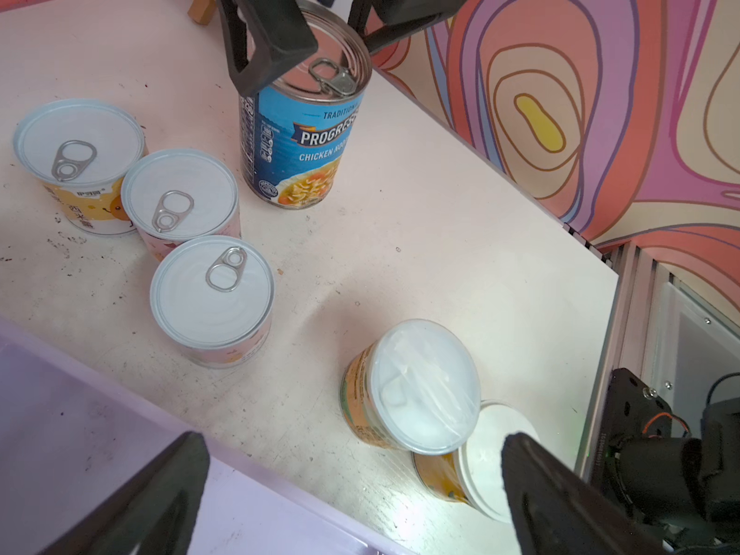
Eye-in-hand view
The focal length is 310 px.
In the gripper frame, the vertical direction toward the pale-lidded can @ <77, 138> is up.
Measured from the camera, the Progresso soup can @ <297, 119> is 0.200 meters away.
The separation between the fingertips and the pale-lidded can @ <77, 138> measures 0.269 meters.
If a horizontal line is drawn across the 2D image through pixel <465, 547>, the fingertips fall above it.
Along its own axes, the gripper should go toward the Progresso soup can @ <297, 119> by 0.036 meters to the left and 0.080 meters up.
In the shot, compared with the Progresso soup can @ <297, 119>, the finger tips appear lower.
